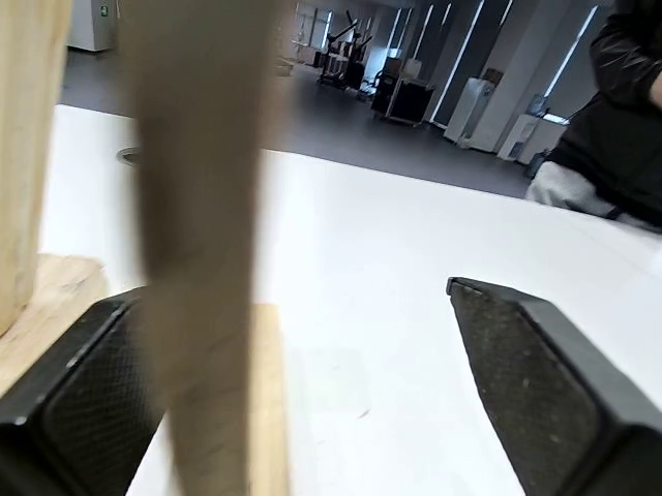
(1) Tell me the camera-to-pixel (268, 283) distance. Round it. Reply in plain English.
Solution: The camera is 9 inches from pixel (268, 283).
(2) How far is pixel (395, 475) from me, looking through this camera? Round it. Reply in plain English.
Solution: Around 6 inches.
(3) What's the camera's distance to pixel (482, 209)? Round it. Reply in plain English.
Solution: Close to 20 inches.
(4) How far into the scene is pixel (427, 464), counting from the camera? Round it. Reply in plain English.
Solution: 6 inches, roughly.
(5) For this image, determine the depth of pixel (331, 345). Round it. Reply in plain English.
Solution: 8 inches.
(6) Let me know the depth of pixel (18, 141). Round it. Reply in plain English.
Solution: Maybe 3 inches.
